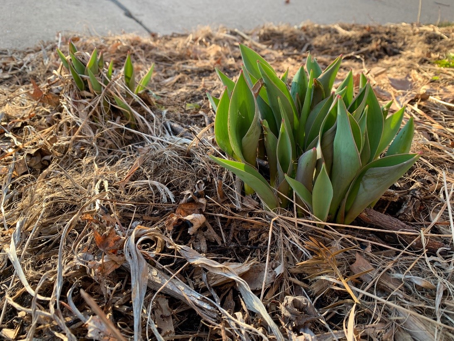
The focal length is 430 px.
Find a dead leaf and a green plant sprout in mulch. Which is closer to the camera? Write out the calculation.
Dead leaf: pixel (163, 317), depth: about 39.6 cm
Green plant sprout in mulch: pixel (310, 138), depth: about 45.2 cm
Depths: 39.6 < 45.2
Closer to the camera: dead leaf
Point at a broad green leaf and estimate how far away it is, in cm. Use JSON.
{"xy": [343, 158], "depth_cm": 39.7}
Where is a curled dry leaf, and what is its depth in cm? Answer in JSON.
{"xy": [42, 96], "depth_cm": 66.0}
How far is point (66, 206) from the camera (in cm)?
50.3
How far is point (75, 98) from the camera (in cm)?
65.1
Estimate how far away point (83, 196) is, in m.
0.502
